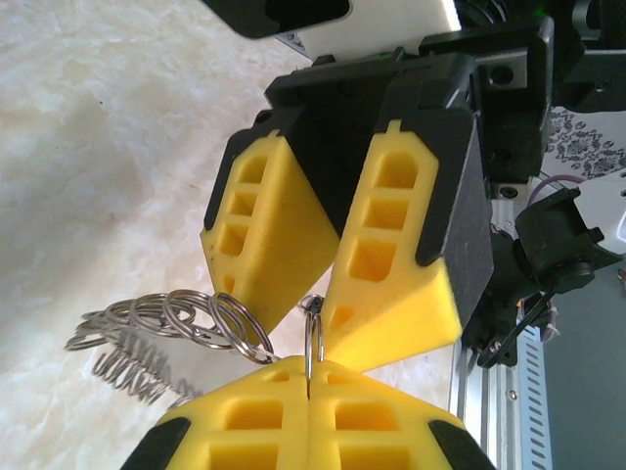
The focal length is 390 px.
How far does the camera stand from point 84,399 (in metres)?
0.261

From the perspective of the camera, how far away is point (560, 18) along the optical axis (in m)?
0.160

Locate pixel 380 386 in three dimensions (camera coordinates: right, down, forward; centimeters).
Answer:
(1.5, 3.0, 7.7)

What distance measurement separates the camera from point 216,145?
0.419 meters

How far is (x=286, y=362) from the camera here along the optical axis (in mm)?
88

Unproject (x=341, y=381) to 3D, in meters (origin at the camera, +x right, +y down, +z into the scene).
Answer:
(0.007, 0.030, 0.080)

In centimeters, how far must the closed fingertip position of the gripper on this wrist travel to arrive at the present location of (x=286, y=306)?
3.7

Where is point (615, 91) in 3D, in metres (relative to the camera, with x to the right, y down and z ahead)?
(0.136, -0.064, 0.167)

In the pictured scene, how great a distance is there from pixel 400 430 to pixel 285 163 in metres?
0.083

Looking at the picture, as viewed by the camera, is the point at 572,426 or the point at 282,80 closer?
the point at 282,80

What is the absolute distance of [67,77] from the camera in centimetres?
38.3

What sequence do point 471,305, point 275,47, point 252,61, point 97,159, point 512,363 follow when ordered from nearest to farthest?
point 471,305, point 97,159, point 512,363, point 252,61, point 275,47

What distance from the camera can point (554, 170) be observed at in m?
0.679

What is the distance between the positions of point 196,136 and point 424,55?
0.340m

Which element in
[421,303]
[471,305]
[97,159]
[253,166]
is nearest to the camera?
[421,303]

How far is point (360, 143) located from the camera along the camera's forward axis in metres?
0.136

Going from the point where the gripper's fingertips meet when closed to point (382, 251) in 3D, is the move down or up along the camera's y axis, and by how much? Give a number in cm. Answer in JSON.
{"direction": "up", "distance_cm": 3.1}

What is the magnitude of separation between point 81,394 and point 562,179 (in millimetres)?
782

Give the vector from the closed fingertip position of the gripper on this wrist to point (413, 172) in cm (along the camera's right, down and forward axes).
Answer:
(2.5, -5.0, 0.1)

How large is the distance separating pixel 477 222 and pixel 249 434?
7.4 cm

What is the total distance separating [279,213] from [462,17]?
10.2 cm

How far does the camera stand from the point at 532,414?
41.1 cm

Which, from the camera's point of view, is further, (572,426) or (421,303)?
(572,426)

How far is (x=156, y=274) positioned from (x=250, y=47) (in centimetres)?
36.3

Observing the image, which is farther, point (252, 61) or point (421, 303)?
point (252, 61)

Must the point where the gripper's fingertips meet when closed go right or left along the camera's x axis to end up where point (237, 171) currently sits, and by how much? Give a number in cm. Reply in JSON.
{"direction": "left", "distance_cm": 2.4}

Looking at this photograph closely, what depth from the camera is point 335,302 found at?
0.303ft
